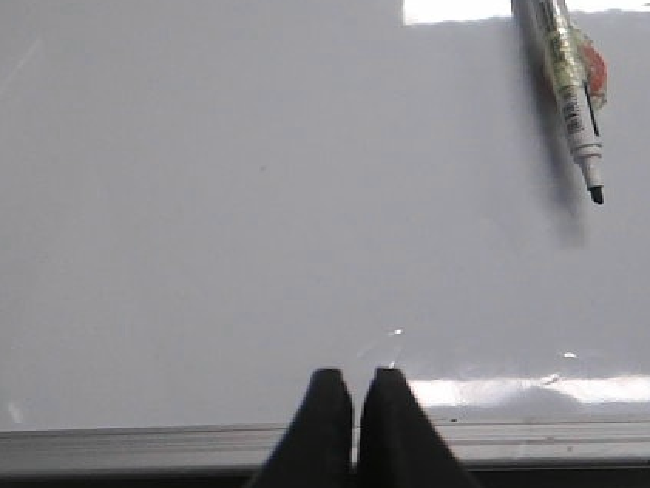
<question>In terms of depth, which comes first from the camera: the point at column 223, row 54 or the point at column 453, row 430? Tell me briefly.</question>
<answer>The point at column 453, row 430.</answer>
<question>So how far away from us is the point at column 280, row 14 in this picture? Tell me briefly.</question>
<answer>Maybe 389 mm.</answer>
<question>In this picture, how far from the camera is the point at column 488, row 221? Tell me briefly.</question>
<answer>Roughly 355 mm.</answer>
